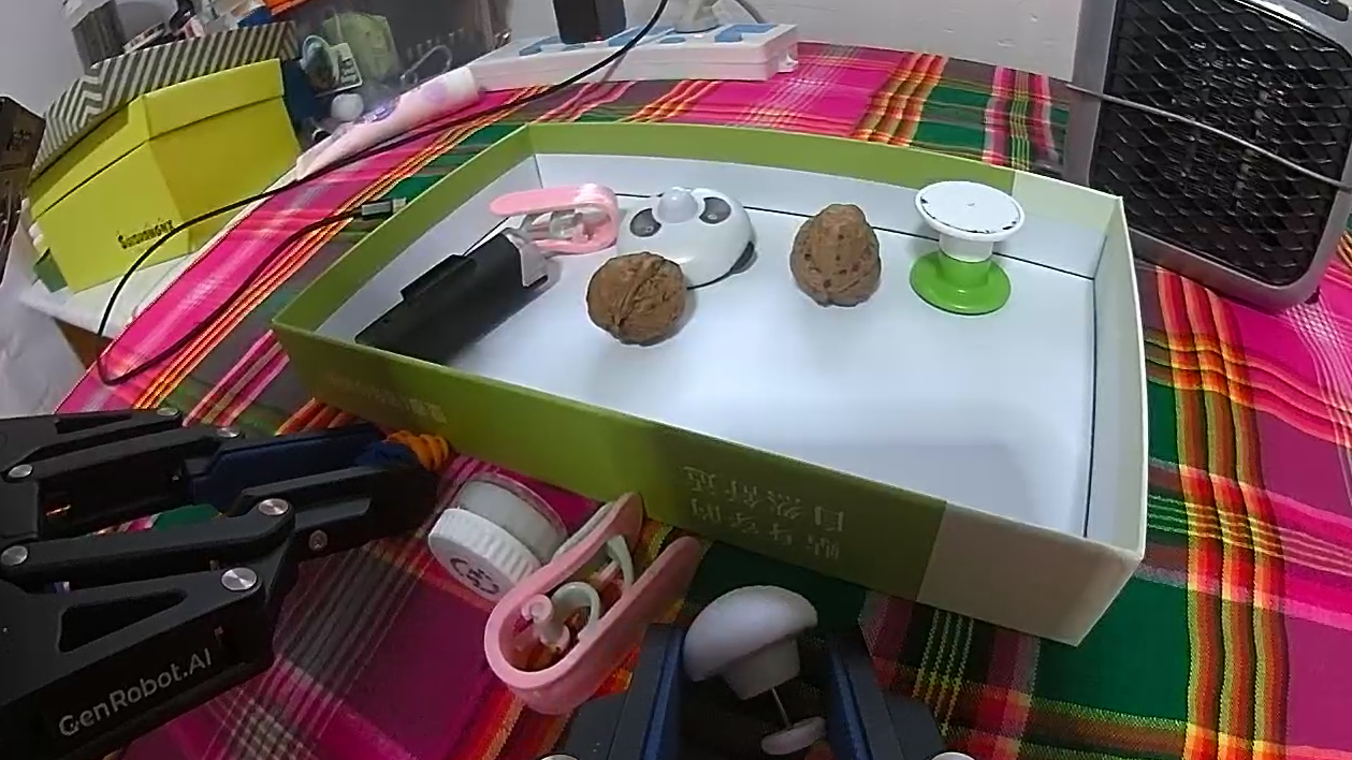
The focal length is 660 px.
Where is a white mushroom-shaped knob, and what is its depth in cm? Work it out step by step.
Location: (741, 638)
Endpoints: (696, 620), (798, 656)
Apparent size = √((798 − 696)² + (656 − 620)²) = 108 px
Actual size ≈ 1.9 cm
Distance from the camera = focal length × actual size ÷ apparent size = 660 × 1.9 ÷ 108 = 11.6 cm
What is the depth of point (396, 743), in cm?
12.0
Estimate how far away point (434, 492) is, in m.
0.155
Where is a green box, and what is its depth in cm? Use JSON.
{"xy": [968, 555], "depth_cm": 11.4}
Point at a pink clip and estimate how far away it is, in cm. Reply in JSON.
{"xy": [568, 216], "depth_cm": 21.7}
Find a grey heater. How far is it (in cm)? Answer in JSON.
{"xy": [1189, 27], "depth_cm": 13.9}
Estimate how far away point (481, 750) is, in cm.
11.9
